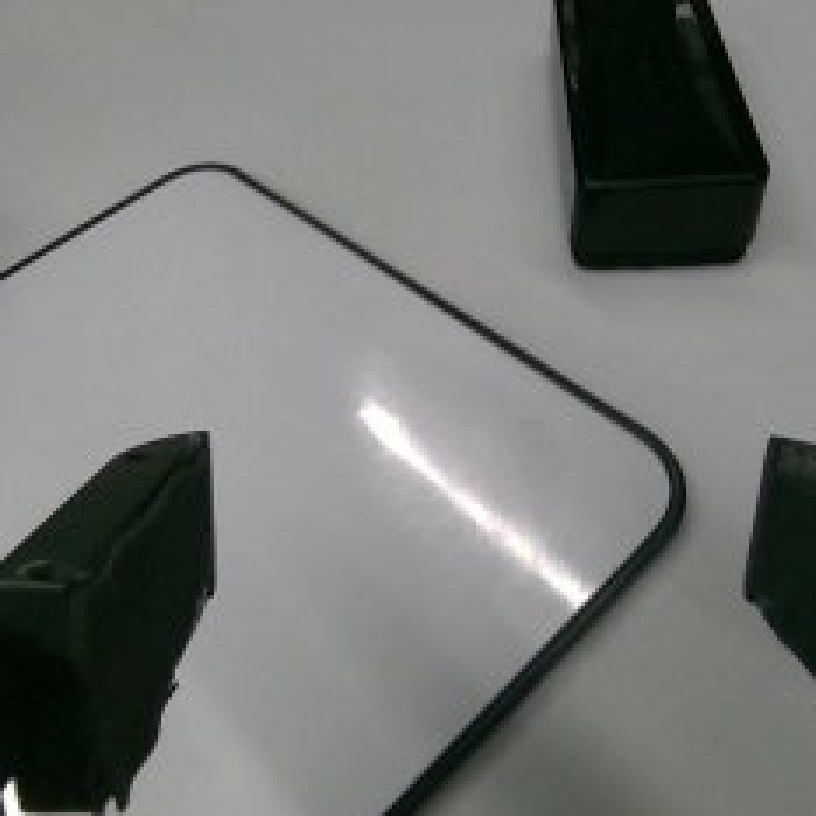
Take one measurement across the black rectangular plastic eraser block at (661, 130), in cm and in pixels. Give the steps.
Actual size ≈ 4.8 cm
Edges: (572, 136), (750, 125)
Size in the image = √((750 - 572)² + (136 - 125)²) = 178 px
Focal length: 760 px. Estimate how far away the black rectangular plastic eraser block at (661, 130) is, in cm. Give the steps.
Distance from the camera = focal length × actual size / size in the image = 760 × 4.8 / 178 = 20.5 cm
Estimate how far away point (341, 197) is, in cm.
25.2
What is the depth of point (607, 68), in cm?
23.0
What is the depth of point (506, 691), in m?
0.15
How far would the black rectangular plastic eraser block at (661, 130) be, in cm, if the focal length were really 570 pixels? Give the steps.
Distance from the camera = focal length × actual size / size in the image = 570 × 4.8 / 178 = 15.4 cm
